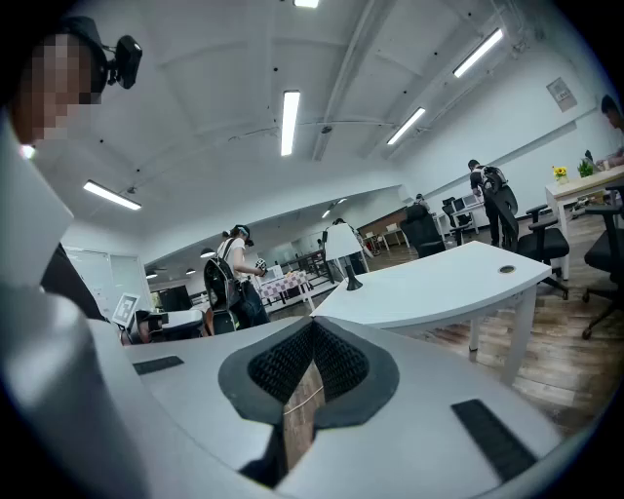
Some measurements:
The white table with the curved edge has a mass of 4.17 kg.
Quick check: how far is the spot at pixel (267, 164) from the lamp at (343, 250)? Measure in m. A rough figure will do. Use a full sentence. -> In the real scene, the spot at pixel (267, 164) and the lamp at (343, 250) are separated by 3.8 m, point to point.
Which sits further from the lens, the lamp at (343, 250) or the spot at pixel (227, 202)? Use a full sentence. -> In this photo, of the spot at pixel (227, 202) and the lamp at (343, 250), the more distant one is the spot at pixel (227, 202).
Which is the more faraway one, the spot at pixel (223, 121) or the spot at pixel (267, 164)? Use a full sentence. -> Between the spot at pixel (223, 121) and the spot at pixel (267, 164), the more distant from the lens is the spot at pixel (267, 164).
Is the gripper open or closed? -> Slightly open
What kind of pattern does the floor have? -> Wood-grain planks
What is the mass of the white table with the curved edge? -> 4.17 kg
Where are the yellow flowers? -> The yellow flowers are on the table at the right, next to a green plant.
